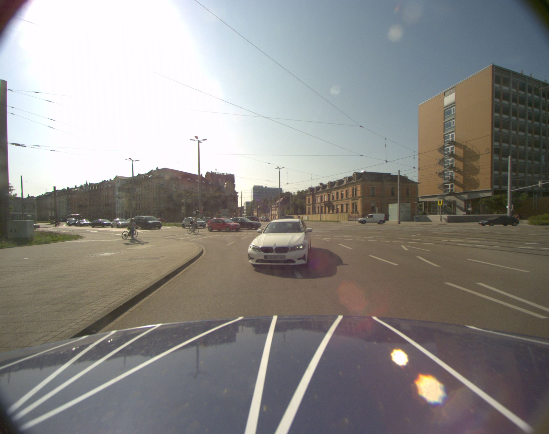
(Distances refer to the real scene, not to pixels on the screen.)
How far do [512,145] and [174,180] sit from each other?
100565 mm

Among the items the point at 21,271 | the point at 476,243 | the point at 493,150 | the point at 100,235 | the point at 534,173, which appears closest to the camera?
the point at 21,271

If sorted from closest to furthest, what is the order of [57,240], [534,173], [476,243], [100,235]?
[476,243] → [57,240] → [100,235] → [534,173]

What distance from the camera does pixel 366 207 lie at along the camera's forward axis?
52512 mm

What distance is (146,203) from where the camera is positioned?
6973cm

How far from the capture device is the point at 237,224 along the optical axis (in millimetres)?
20981

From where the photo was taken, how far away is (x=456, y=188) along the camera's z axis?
5486cm

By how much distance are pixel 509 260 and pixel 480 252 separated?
4.67ft

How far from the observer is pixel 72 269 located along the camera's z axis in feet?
21.9

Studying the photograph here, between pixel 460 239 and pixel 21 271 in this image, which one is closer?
pixel 21 271

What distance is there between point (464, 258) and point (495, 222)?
109 ft

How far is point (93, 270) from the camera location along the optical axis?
6269 mm

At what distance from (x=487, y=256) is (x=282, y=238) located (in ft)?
26.2

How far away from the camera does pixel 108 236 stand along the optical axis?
1903cm

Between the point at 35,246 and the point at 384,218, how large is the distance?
128 ft

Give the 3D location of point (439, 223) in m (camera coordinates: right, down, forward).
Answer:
(30.41, 0.71, 35.84)

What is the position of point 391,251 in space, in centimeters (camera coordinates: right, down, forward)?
(513, 144, 856)

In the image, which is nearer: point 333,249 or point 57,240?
point 333,249

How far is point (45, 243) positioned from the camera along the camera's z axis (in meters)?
12.3

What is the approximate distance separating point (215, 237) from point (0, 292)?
11944mm

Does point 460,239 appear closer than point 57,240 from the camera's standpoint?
Yes

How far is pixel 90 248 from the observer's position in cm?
1110

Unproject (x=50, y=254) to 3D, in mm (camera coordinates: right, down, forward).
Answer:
(-10919, 1692, 9332)
